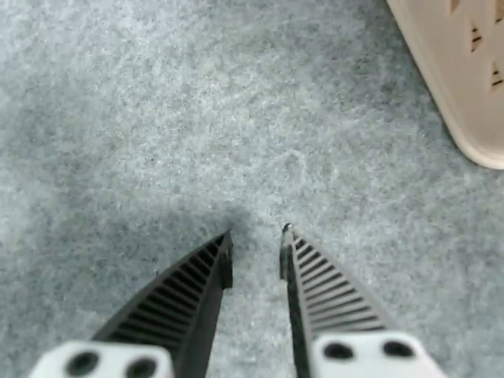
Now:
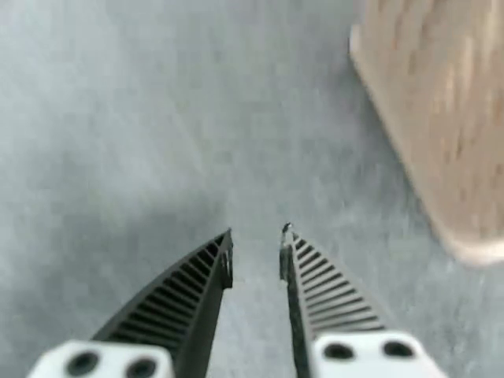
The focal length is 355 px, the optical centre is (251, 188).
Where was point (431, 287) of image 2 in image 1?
[445, 201]
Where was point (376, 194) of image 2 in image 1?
[381, 96]
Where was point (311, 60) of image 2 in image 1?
out of view
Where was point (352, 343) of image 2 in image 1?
on the gripper
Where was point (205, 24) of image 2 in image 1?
out of view
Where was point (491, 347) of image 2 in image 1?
out of view
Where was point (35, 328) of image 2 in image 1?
out of view
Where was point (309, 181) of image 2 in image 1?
[299, 86]
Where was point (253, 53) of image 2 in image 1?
out of view
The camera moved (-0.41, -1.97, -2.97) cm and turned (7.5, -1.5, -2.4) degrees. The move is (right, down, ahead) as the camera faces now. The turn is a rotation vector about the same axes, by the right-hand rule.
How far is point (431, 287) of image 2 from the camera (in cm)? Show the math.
In image 1: (445, 201)
Lens distortion: small
Corrected for the turn = (445, 201) rotated by (-7.5, 1.5, 2.4) degrees = (459, 257)
Parallax in y = 257 - 287 = -30 px
Pixels from centre = 257 - 188 = 69 px
Depth = (focal length * move down - pixels from centre * move ahead) / parallax = (355 * (-1.97) - 69 * (-2.97)) / (-30) = (-699.35 - (-204.93)) / (-30) = -494.42 / (-30) = 16.5 cm
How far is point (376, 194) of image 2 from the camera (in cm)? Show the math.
In image 1: (381, 96)
Lens distortion: small
Corrected for the turn = (381, 96) rotated by (-7.5, 1.5, 2.4) degrees = (391, 149)
Parallax in y = 149 - 194 = -45 px
Pixels from centre = 149 - 188 = -39 px
Depth = (focal length * move down - pixels from centre * move ahead) / parallax = (355 * (-1.97) - (-39) * (-2.97)) / (-45) = (-699.35 - 115.83) / (-45) = -815.18 / (-45) = 18.1 cm
